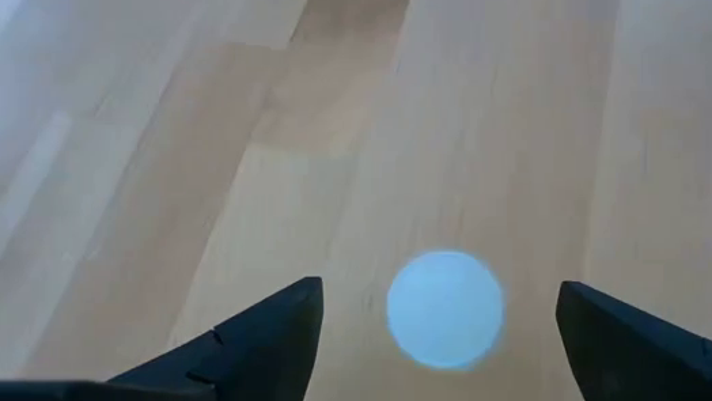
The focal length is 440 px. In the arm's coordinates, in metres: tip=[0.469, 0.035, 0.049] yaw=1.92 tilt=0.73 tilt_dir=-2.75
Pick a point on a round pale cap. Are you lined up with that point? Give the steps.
Round pale cap: pixel (446, 310)
Spot straight below the gripper: (442, 302)
Error right in the image ≈ 0.001 m
Error up in the image ≈ -0.004 m
Image right, in the arm's axes = (cos(yaw), sin(yaw)) = (cos(1.92), sin(1.92)) = (-0.342, 0.940)
Image up, in the arm's axes = (-sin(yaw), cos(yaw)) = (-0.940, -0.342)
Move = error right × image right + error up × image up = 0.001 × (-0.342, 0.940) + (-0.004) × (-0.940, -0.342) = (0.003, 0.002) m
Goal = tip + move = (0.469, 0.035) + (0.003, 0.002) = (0.472, 0.037) m
Distance to move = √(0.003² + 0.002²) = 0.004 m
Lined up (within 0.02 m)? 0.004 < 0.02, so yes
